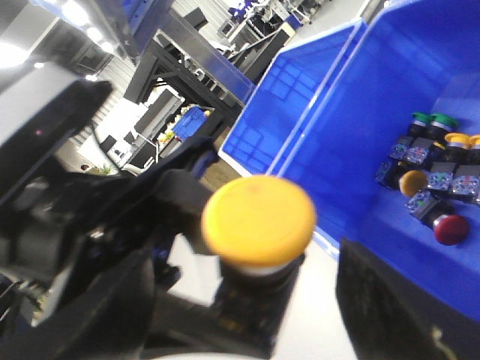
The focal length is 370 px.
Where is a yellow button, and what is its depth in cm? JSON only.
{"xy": [259, 219], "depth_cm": 12.3}
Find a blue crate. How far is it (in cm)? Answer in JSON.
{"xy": [415, 60], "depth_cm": 56.2}
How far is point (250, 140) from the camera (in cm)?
99.7
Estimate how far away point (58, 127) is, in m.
0.168
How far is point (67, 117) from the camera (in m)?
0.171
